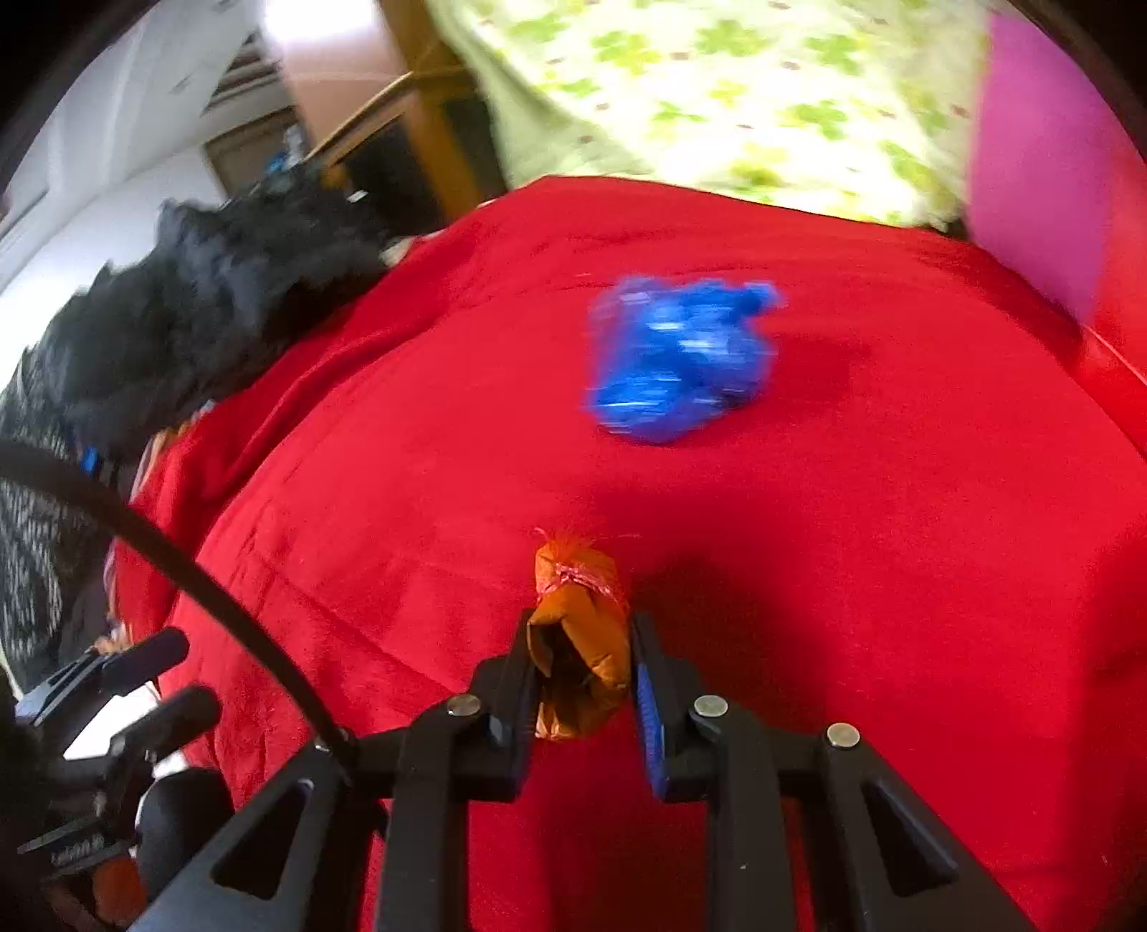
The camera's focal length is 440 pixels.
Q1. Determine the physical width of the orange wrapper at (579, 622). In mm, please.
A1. It measures about 25 millimeters.

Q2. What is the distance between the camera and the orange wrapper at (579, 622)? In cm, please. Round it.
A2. It's 11 centimeters away.

